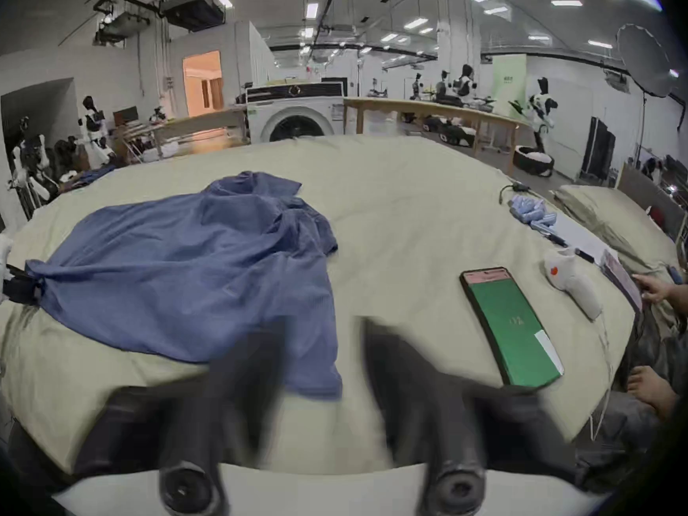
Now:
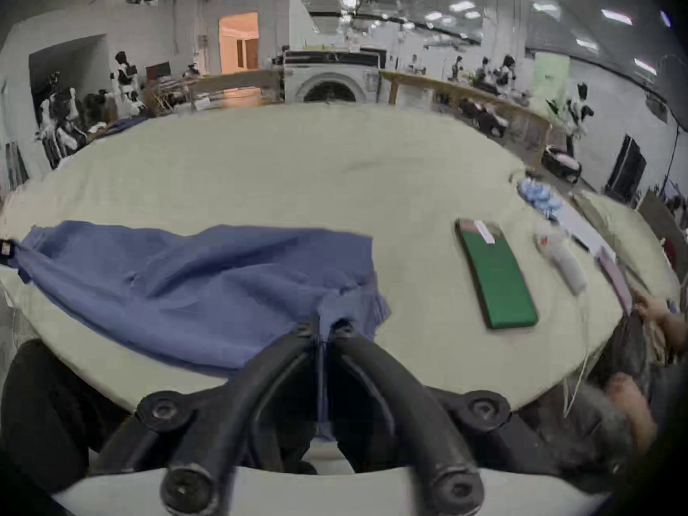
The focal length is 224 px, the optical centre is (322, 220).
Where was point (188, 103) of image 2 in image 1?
[155, 149]
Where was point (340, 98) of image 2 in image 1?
[306, 133]
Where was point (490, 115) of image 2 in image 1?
[456, 127]
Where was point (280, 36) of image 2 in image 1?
[243, 73]
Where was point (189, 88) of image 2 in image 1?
[155, 134]
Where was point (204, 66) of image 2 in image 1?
[170, 109]
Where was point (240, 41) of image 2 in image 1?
[205, 81]
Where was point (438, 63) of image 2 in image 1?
[399, 83]
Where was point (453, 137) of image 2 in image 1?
[431, 162]
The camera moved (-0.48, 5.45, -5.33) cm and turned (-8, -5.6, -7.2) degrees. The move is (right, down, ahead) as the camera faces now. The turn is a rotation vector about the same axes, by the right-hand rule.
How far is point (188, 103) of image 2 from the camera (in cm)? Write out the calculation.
Same point in image 1: (155, 149)
Lens distortion: too large to triangulate
Estimated depth: about 306.1 cm
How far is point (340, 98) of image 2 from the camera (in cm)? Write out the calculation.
Same point in image 1: (306, 133)
Lens distortion: too large to triangulate
Estimated depth: about 131.3 cm
